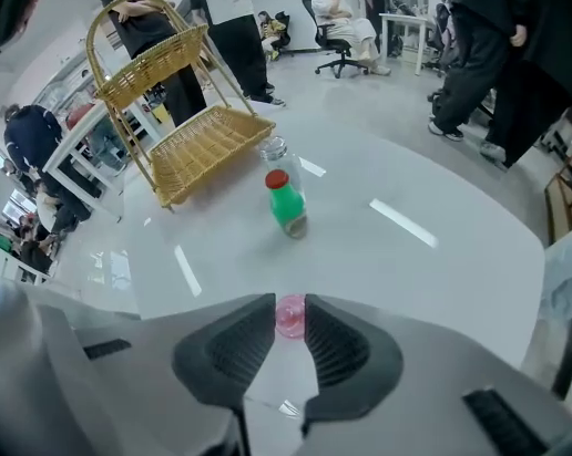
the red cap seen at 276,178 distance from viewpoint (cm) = 13.6
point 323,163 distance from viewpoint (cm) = 25.3
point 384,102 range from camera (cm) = 103.5
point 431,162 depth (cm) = 20.7
